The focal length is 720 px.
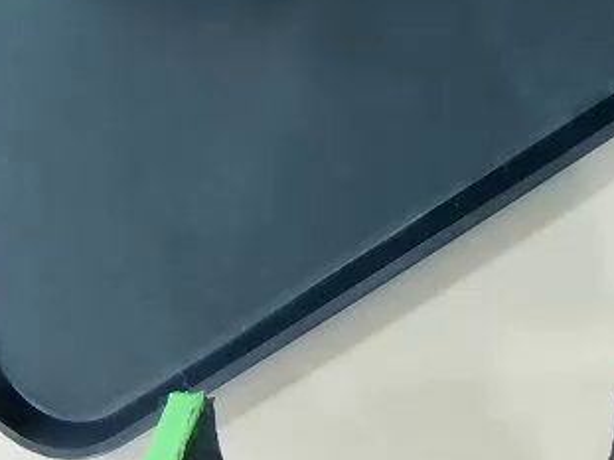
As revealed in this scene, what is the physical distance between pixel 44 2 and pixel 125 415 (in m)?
0.183

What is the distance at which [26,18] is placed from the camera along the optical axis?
0.303 meters

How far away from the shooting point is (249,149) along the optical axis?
10.57 inches

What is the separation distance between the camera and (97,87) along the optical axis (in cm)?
28.8

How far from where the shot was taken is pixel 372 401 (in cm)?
25.2

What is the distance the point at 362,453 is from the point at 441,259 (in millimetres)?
76

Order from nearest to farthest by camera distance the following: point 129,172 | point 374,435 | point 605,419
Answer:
point 605,419 → point 374,435 → point 129,172

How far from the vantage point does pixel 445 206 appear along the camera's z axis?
0.812ft

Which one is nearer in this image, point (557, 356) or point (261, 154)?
point (557, 356)

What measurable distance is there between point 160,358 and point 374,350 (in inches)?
3.25

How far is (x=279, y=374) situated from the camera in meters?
0.262

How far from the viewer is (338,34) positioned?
10.38 inches

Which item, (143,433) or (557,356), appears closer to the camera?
(557,356)

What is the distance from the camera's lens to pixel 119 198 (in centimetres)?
28.1

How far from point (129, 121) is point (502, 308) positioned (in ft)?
0.534

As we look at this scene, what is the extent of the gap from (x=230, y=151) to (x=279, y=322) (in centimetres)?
6.7

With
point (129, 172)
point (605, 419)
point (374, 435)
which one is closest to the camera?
point (605, 419)

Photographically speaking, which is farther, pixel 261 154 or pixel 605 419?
pixel 261 154

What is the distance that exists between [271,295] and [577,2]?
15.7cm

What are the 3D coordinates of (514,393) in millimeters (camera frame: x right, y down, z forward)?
(72, 58, 240)

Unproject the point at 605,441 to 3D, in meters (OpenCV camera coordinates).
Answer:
(0.103, 0.076, 0.230)

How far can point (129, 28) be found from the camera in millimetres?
287

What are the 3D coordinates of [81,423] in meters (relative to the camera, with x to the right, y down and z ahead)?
(-0.093, 0.078, 0.276)
